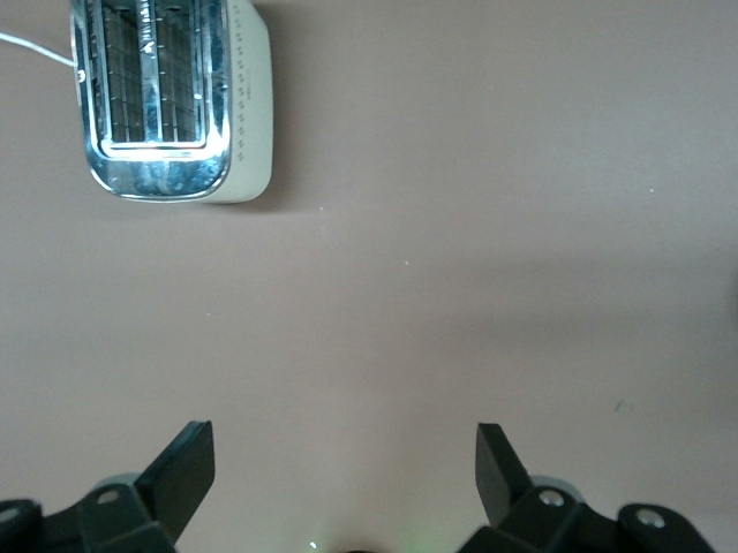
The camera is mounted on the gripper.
Tell me: the spot at pixel (x=375, y=20) or the toaster, which is nearer the camera? (Use "N/A" if it's out of view.) toaster
